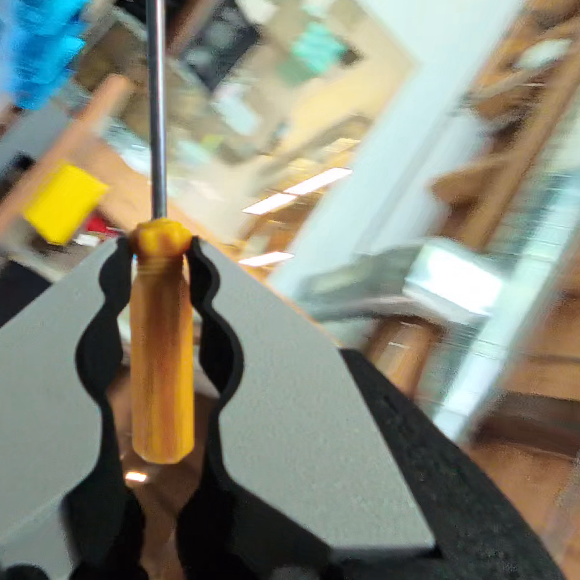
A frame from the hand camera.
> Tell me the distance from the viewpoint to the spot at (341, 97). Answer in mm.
5174 mm
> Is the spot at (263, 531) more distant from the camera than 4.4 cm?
yes
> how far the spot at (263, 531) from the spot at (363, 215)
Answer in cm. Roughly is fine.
512 cm
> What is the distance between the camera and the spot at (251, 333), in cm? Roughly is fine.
10 cm
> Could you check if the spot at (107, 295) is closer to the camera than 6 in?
yes
